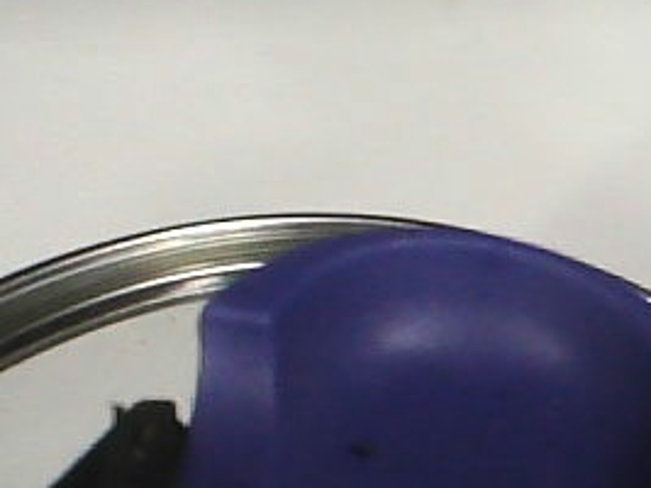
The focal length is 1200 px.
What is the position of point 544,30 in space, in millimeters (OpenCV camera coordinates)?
(60, -59, 324)

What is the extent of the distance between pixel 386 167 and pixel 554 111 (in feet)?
0.167

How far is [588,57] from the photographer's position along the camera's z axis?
33.1cm

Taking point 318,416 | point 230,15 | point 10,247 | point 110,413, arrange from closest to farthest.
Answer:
point 318,416, point 230,15, point 10,247, point 110,413

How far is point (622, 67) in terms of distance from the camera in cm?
33.4

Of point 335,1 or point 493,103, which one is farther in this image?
point 493,103

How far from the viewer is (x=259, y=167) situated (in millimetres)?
330

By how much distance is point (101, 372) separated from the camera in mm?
354

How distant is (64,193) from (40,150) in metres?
0.014

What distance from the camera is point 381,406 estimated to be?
5.00 inches

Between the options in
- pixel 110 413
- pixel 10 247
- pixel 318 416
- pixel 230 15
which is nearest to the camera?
pixel 318 416

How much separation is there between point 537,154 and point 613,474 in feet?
0.757

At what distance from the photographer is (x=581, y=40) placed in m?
0.327

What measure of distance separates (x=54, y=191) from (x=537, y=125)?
0.132 metres

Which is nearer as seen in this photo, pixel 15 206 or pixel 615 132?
pixel 15 206

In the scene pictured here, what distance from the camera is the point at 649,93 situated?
1.116 ft

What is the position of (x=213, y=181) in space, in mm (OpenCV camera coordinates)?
(-30, -17, 329)

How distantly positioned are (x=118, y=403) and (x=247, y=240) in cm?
16.0

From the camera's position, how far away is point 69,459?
0.365 metres

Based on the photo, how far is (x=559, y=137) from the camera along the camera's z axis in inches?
13.45

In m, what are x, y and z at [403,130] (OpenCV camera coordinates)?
(0.021, -0.031, 0.332)

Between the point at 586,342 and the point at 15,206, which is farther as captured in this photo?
the point at 15,206
